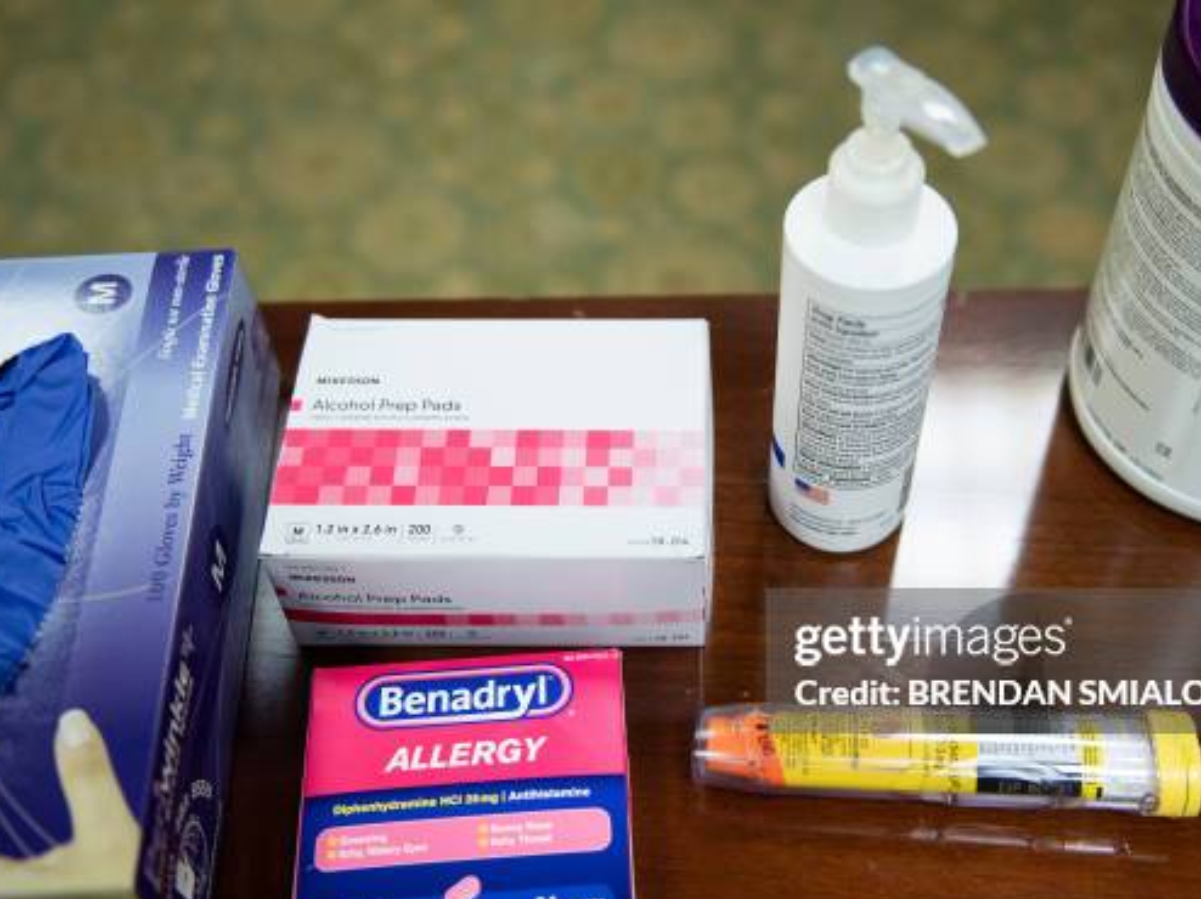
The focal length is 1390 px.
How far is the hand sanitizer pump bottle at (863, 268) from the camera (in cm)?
51.2
